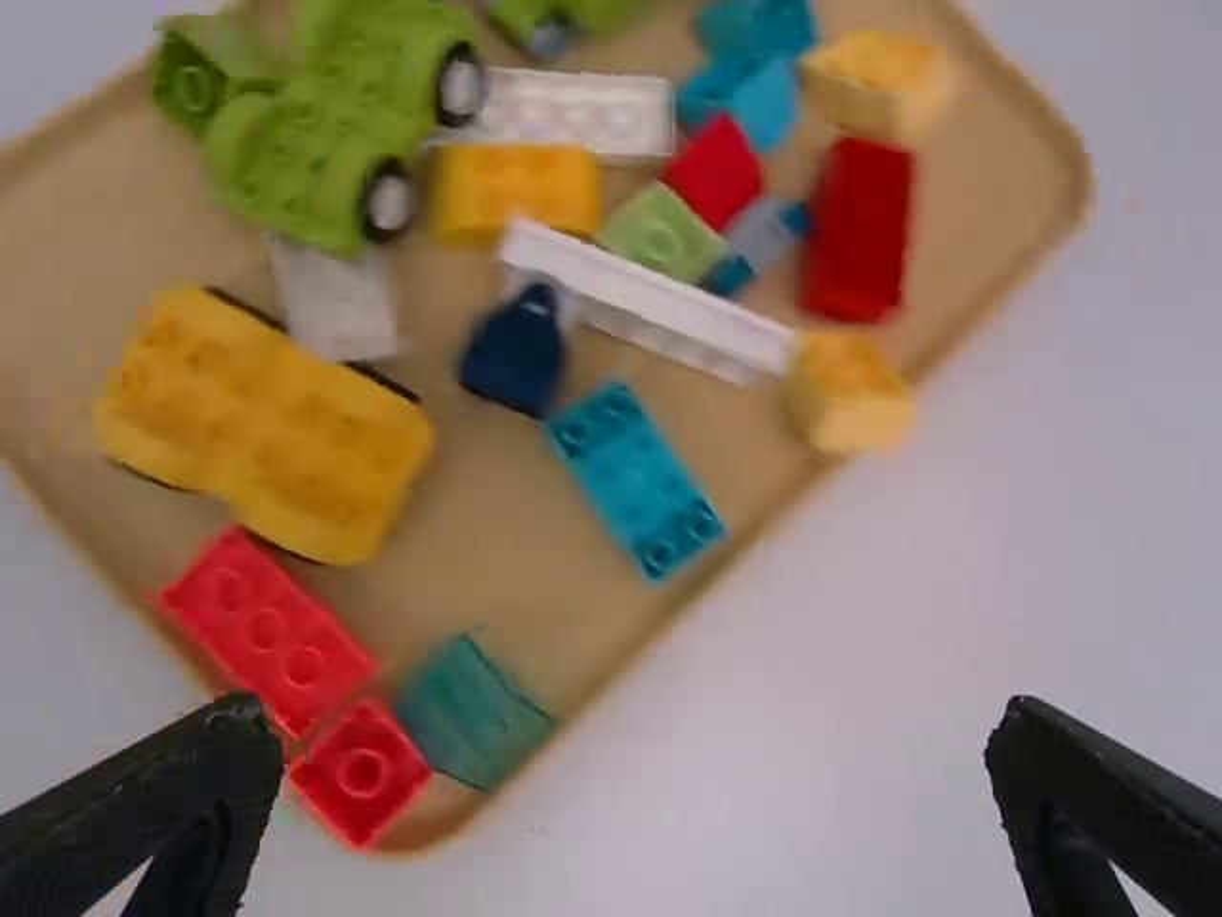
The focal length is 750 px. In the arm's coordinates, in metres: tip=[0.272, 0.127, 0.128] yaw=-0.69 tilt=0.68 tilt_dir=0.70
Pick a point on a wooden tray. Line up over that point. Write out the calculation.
Wooden tray: pixel (554, 595)
Spot straight below the gripper: (562, 668)
Error right in the picture ≈ -0.003 m
Error up in the picture ≈ 0.025 m
Picture right, in the arm's axes = (cos(yaw), sin(yaw)) = (cos(-0.69), sin(-0.69)) = (0.771, -0.637)
Picture up, in the arm's axes = (-sin(yaw), cos(yaw)) = (0.637, 0.771)
Move = error right * picture right + error up * picture up = -0.003 * (0.771, -0.637) + 0.025 * (0.637, 0.771) = (0.014, 0.021) m
Goal = tip + move = (0.272, 0.127) + (0.014, 0.021) = (0.286, 0.148) m
Distance to move = sqrt(0.014^2 + 0.021^2) = 0.025 m
Lined up to begin with (within 0.02 m)? 0.025 >= 0.02, so no
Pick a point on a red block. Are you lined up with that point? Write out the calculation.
Red block: pixel (266, 631)
Spot straight below the gripper: (562, 668)
Error right in the picture ≈ -0.093 m
Error up in the picture ≈ 0.013 m
Picture right, in the arm's axes = (cos(yaw), sin(yaw)) = (cos(-0.69), sin(-0.69)) = (0.771, -0.637)
Picture up, in the arm's axes = (-sin(yaw), cos(yaw)) = (0.637, 0.771)
Move = error right * picture right + error up * picture up = -0.093 * (0.771, -0.637) + 0.013 * (0.637, 0.771) = (-0.063, 0.069) m
Goal = tip + move = (0.272, 0.127) + (-0.063, 0.069) = (0.209, 0.196) m
Distance to move = sqrt((-0.063)^2 + 0.069^2) = 0.093 m
Lined up (within 0.02 m)? 0.093 >= 0.02, so no
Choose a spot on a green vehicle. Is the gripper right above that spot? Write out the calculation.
Green vehicle: pixel (346, 146)
Spot straight below the gripper: (562, 668)
Error right in the picture ≈ -0.071 m
Error up in the picture ≈ 0.160 m
Picture right, in the arm's axes = (cos(yaw), sin(yaw)) = (cos(-0.69), sin(-0.69)) = (0.771, -0.637)
Picture up, in the arm's axes = (-sin(yaw), cos(yaw)) = (0.637, 0.771)
Move = error right * picture right + error up * picture up = -0.071 * (0.771, -0.637) + 0.160 * (0.637, 0.771) = (0.047, 0.169) m
Goal = tip + move = (0.272, 0.127) + (0.047, 0.169) = (0.319, 0.296) m
Distance to move = sqrt(0.047^2 + 0.169^2) = 0.175 m
Lined up (within 0.02 m)? 0.175 >= 0.02, so no
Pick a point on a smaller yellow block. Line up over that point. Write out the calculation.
Smaller yellow block: pixel (510, 190)
Spot straight below the gripper: (562, 668)
Error right in the picture ≈ -0.021 m
Error up in the picture ≈ 0.160 m
Picture right, in the arm's axes = (cos(yaw), sin(yaw)) = (cos(-0.69), sin(-0.69)) = (0.771, -0.637)
Picture up, in the arm's axes = (-sin(yaw), cos(yaw)) = (0.637, 0.771)
Move = error right * picture right + error up * picture up = -0.021 * (0.771, -0.637) + 0.160 * (0.637, 0.771) = (0.086, 0.137) m
Goal = tip + move = (0.272, 0.127) + (0.086, 0.137) = (0.358, 0.264) m
Distance to move = sqrt(0.086^2 + 0.137^2) = 0.162 m
Lined up to begin with (within 0.02 m)? 0.162 >= 0.02, so no
